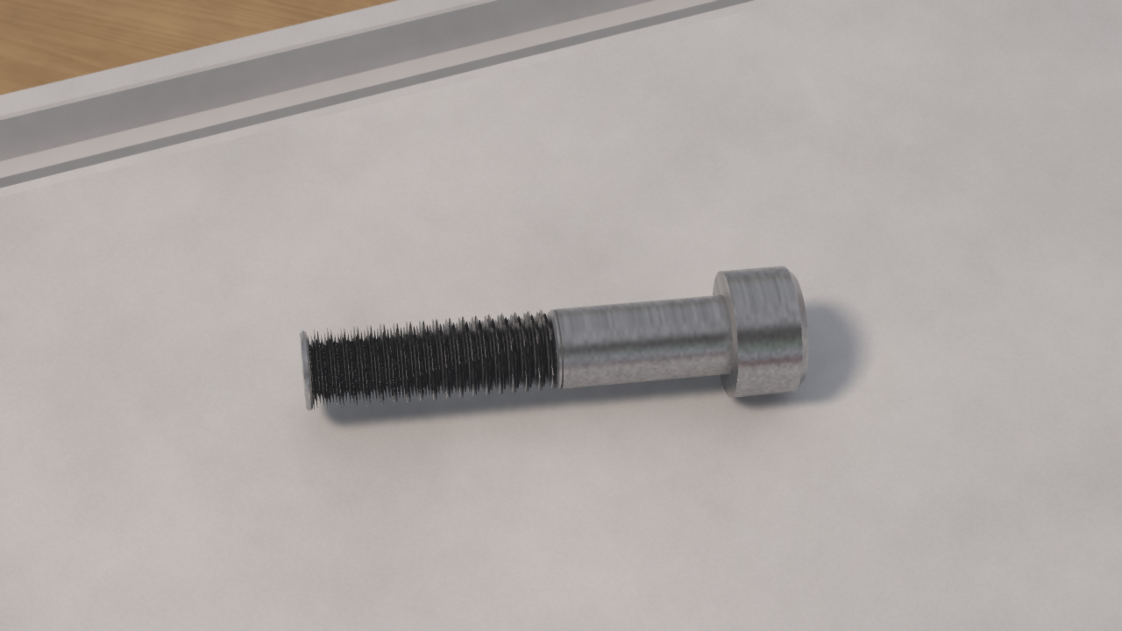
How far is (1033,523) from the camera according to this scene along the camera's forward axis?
23.01 inches

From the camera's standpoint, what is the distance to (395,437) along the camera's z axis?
595 millimetres

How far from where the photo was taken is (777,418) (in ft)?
1.979

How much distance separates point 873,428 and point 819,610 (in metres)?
0.057

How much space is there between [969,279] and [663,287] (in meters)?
0.080

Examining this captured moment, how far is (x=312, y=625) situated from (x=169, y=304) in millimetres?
105

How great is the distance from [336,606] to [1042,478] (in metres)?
0.172

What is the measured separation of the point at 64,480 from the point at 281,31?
32.1 cm

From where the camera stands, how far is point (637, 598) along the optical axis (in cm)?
56.6

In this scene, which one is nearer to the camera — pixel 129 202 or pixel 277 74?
pixel 129 202

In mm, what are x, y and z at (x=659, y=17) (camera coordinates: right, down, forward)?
(37, -111, 916)

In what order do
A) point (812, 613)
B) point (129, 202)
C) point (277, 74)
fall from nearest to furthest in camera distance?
point (812, 613) → point (129, 202) → point (277, 74)

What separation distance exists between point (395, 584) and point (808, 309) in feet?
0.439

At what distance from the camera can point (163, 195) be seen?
0.646m

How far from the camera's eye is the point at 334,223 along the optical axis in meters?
0.642

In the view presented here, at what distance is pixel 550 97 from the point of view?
2.218 ft

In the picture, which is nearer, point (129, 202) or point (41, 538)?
point (41, 538)

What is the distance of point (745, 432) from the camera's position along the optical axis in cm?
60.0

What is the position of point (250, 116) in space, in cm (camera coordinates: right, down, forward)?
(-11.0, -7.0, 87.1)

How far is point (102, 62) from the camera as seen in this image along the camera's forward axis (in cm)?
274.2

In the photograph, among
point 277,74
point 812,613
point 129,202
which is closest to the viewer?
point 812,613

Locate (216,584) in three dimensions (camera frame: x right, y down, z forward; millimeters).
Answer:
(-79, 62, 565)
